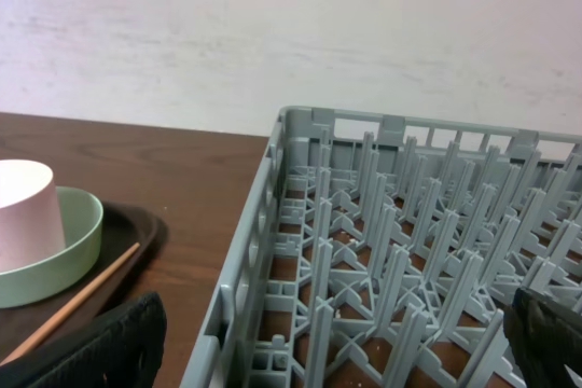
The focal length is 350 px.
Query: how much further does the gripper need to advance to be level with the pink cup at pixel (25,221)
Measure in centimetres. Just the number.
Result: 14.2
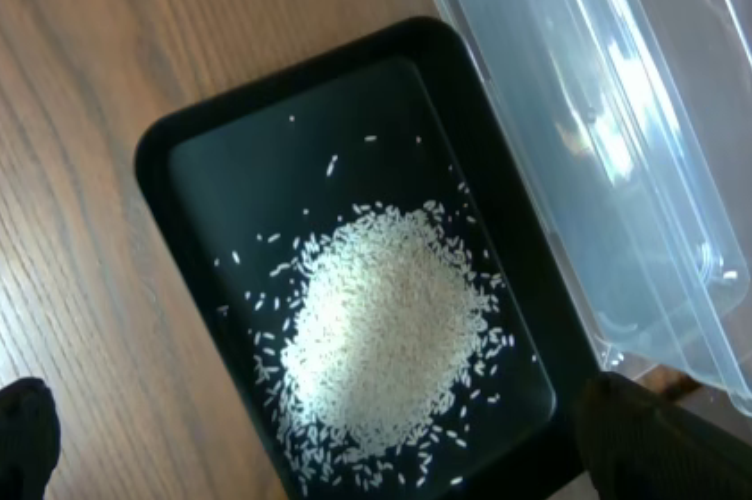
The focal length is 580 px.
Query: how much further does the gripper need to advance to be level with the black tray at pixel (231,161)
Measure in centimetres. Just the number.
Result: 21.8
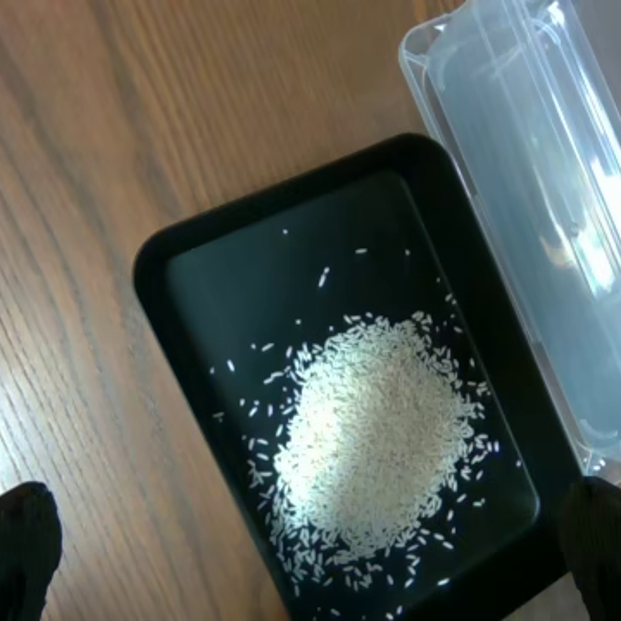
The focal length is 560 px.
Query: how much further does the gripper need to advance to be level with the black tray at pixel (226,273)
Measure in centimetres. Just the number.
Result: 21.8
